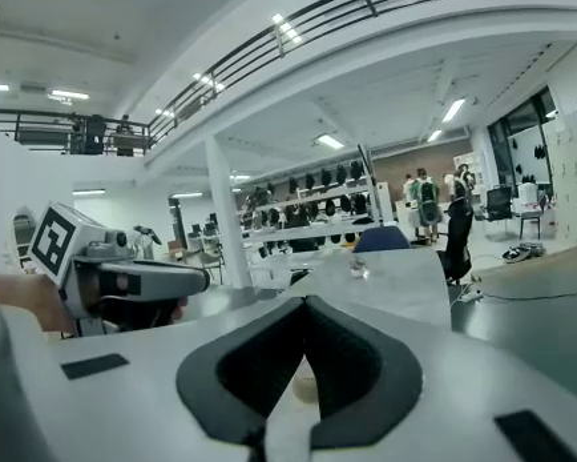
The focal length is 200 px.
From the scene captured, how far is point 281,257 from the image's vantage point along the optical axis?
3280 millimetres

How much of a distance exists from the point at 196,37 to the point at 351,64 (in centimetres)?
325.8

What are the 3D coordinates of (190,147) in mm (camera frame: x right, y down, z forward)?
(-1666, -1356, 3025)

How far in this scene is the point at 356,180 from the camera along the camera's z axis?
2.476 m

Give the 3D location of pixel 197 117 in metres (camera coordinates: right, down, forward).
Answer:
(-1.468, -1.723, 2.717)

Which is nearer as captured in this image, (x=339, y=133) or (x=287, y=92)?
(x=287, y=92)

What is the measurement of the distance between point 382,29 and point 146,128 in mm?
5088

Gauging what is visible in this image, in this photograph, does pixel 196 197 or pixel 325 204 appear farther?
pixel 196 197

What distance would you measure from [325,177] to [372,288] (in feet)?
7.081

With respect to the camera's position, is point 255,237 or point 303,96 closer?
point 303,96

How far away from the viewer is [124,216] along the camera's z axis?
399.2 cm

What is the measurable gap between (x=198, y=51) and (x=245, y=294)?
4.417 m

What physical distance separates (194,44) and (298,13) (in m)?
2.303

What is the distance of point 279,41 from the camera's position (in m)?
2.041

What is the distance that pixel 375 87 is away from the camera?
94.36 inches

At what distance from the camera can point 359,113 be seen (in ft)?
10.771

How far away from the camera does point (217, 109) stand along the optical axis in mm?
2487

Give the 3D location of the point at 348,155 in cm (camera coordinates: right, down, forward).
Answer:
(69.6, -86.4, 213.2)

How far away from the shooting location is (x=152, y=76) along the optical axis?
3217 millimetres

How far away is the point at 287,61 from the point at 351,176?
1649mm

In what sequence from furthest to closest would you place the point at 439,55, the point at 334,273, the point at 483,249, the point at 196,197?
the point at 196,197 > the point at 483,249 > the point at 439,55 > the point at 334,273

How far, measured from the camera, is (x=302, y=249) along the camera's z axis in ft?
10.848

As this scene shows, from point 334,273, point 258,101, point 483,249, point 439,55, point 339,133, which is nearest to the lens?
point 334,273
